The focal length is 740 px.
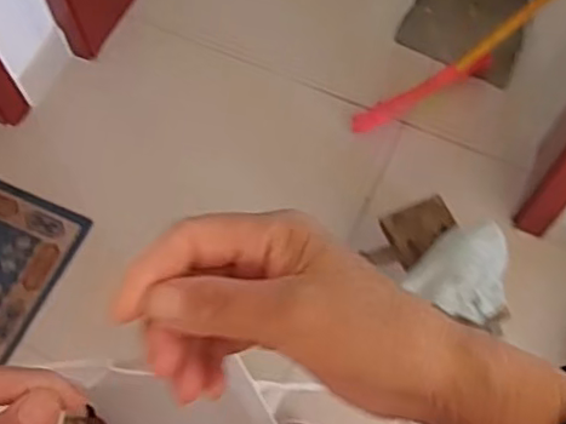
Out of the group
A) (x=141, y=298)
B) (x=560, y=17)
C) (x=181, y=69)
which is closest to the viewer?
(x=141, y=298)

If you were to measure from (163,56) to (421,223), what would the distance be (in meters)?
0.777

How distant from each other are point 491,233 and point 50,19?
1.001m

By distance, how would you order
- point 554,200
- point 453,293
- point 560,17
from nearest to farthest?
point 453,293 → point 554,200 → point 560,17

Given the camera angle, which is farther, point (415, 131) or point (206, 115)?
point (206, 115)

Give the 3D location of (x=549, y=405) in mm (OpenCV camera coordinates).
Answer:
(104, 75, 289)

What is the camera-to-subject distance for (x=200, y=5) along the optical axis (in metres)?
1.742

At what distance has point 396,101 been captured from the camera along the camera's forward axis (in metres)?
1.597

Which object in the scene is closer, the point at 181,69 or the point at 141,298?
the point at 141,298

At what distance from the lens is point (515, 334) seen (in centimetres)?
152.0

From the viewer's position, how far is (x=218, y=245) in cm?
29.0

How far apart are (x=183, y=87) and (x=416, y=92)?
563mm

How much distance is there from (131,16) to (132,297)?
5.055 feet

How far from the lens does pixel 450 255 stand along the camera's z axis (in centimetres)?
126.3

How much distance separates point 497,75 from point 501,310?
602 mm

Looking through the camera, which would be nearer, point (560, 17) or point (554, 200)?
point (554, 200)

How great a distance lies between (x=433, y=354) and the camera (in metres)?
0.275

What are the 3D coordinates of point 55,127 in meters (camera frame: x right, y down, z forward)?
(-0.527, -0.195, 1.687)

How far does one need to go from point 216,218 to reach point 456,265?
101.3 cm

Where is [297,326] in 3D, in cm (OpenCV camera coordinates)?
(0.5, 4.2, 27.0)

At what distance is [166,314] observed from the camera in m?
0.282

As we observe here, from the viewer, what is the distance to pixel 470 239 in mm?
1265

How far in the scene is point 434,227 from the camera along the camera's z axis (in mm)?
1329
